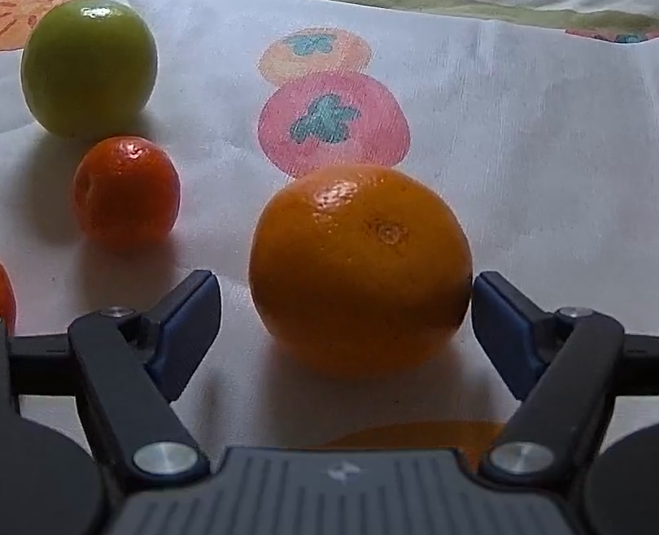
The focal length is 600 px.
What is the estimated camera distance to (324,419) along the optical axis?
0.161m

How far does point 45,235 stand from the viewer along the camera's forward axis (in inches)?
7.74

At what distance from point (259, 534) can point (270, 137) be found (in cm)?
18.5

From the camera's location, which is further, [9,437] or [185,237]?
[185,237]

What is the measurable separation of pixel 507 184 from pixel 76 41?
16.1cm

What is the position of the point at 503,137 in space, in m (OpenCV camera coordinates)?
(0.066, -0.048, 0.220)

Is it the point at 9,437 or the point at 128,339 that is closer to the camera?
the point at 9,437

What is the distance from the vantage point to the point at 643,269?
18.2 centimetres

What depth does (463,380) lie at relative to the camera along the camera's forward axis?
0.544 ft

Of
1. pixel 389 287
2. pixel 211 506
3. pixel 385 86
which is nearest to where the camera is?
pixel 211 506

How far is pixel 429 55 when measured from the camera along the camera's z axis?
0.249 meters

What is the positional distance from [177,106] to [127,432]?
190 mm

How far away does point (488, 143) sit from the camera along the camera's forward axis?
0.218m

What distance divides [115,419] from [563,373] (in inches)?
2.31

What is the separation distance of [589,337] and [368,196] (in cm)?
6.0

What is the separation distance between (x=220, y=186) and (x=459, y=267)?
0.106 metres

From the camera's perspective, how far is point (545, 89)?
234mm

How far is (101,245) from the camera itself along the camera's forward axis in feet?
0.610

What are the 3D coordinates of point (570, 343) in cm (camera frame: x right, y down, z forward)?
(3.7, 1.3, 8.8)

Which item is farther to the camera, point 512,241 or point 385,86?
point 385,86

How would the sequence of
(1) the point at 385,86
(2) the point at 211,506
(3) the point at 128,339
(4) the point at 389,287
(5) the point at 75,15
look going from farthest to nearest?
1. (1) the point at 385,86
2. (5) the point at 75,15
3. (4) the point at 389,287
4. (3) the point at 128,339
5. (2) the point at 211,506

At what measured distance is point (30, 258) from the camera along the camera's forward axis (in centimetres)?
19.1

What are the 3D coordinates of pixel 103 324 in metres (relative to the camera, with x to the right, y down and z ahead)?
(-0.037, 0.011, 0.096)
